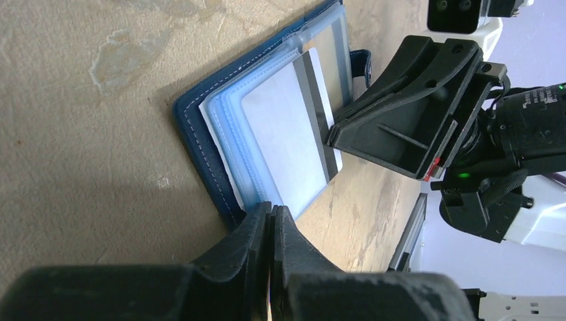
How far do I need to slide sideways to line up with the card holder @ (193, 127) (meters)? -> Left by 0.028 m
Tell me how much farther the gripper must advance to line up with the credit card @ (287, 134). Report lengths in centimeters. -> 3.0 cm
